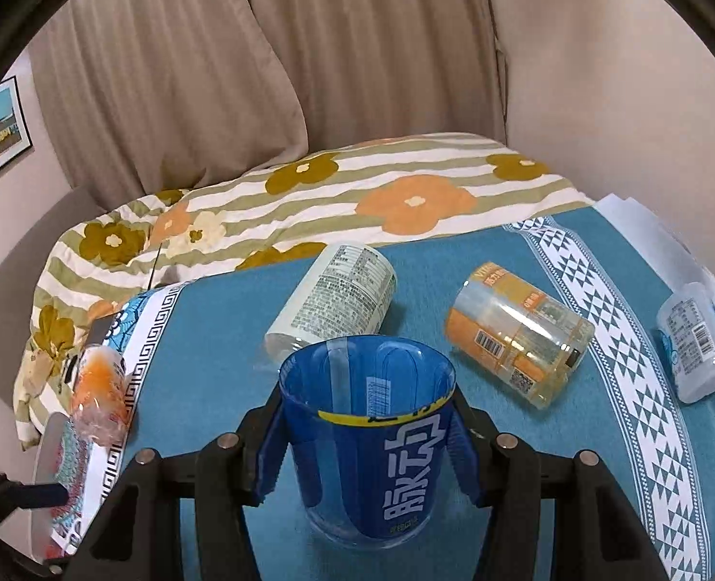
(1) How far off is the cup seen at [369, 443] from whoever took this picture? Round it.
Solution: ~3 inches.
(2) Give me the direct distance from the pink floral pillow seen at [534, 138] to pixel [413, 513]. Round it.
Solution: Not found.
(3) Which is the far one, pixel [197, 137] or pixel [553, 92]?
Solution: Pixel [197, 137].
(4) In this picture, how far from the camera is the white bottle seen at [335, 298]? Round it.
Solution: ~7 inches.
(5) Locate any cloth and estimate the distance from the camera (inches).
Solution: [460, 534], 4 inches
